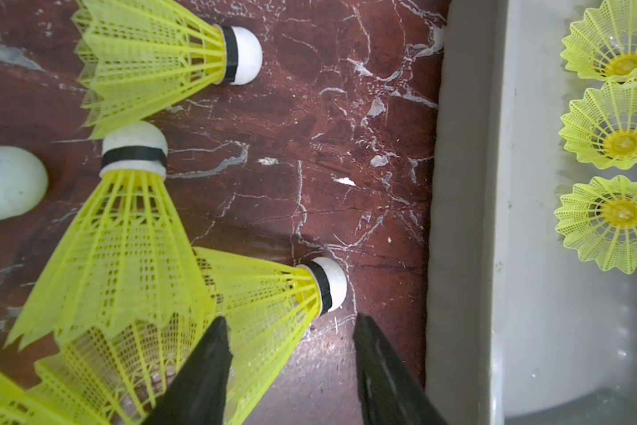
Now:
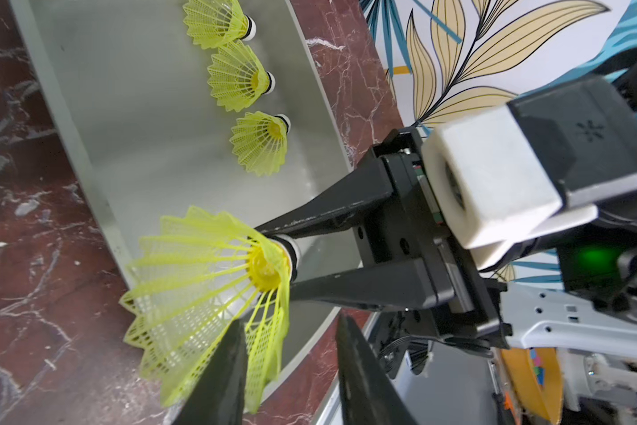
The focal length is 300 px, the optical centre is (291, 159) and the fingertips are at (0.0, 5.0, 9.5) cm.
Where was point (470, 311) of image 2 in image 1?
out of view
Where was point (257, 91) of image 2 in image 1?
[622, 155]
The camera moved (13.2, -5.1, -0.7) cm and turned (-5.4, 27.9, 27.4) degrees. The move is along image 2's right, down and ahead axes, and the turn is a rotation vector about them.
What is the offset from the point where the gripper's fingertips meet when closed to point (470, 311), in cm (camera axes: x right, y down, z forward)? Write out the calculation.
In image 1: out of view, so can't triangulate
Depth by eye ≈ 14.1 cm
Right of the camera ≈ 8.4 cm
Down from the camera ≈ 6.7 cm
From the fingertips = (right, down, depth) - fingertips = (8.4, 6.7, 14.1) - (0.0, 5.0, 9.5) = (8.4, 1.7, 4.6) cm
Is that point where the fingertips would close? no
